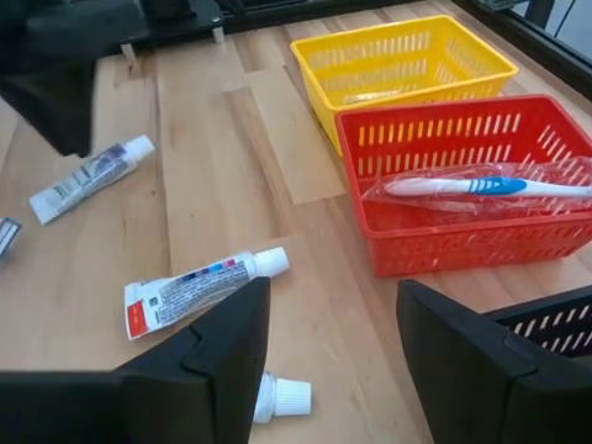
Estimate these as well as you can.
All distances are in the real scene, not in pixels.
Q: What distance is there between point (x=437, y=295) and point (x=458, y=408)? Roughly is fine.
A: 26 mm
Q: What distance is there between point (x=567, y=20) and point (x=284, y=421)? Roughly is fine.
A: 2863 mm
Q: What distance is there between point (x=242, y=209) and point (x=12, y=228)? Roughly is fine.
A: 158 mm
